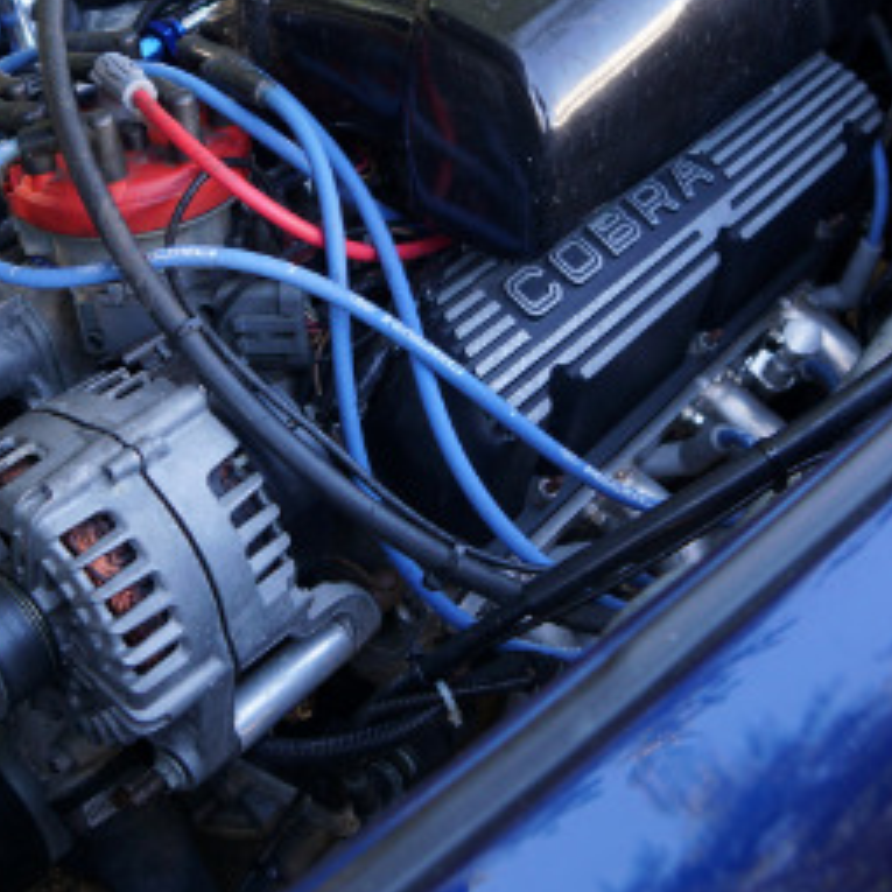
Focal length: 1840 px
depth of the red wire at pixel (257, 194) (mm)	828
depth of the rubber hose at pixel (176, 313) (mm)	769
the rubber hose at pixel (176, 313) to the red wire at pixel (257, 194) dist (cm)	8.4
